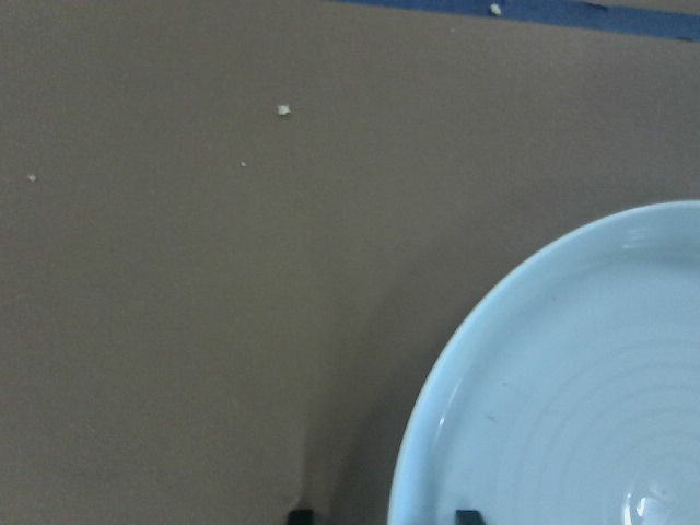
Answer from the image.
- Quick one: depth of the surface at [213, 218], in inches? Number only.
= 6.0
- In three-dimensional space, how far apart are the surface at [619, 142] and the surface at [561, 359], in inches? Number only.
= 2.9
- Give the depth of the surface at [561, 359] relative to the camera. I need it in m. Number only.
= 0.156
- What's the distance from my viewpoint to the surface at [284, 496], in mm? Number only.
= 149
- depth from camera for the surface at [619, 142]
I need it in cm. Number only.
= 16.8
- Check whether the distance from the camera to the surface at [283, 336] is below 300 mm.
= yep
